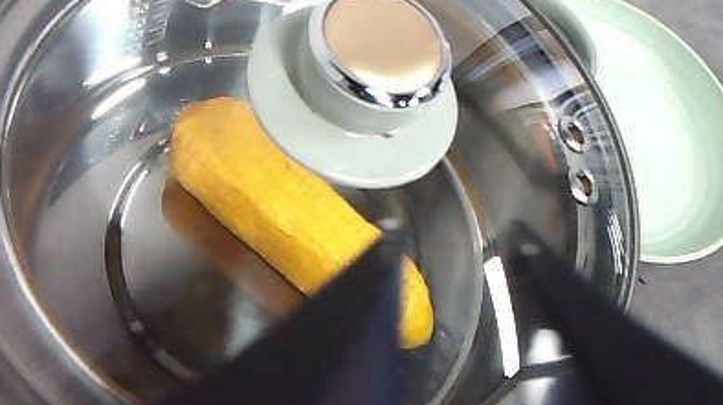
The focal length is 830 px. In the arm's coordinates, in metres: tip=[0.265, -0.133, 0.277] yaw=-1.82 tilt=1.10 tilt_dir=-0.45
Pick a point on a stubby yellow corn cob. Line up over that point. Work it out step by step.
Stubby yellow corn cob: at (289, 211)
Where the gripper would land: below the image
Error right in the image ~ -0.003 m
Error up in the image ~ 0.112 m
Image right, in the arm's axes = (cos(yaw), sin(yaw)) = (cos(-1.82), sin(-1.82)) = (-0.247, -0.969)
Image up, in the arm's axes = (-sin(yaw), cos(yaw)) = (0.969, -0.247)
Move = error right * image right + error up * image up = -0.003 * (-0.247, -0.969) + 0.112 * (0.969, -0.247) = (0.109, -0.025) m
New position = tip + move = (0.265, -0.133) + (0.109, -0.025) = (0.374, -0.158) m
Distance to move = sqrt(0.109**2 + (-0.025)**2) = 0.112 m
Lined up to begin with (within 0.02 m)? 0.112 >= 0.02, so no
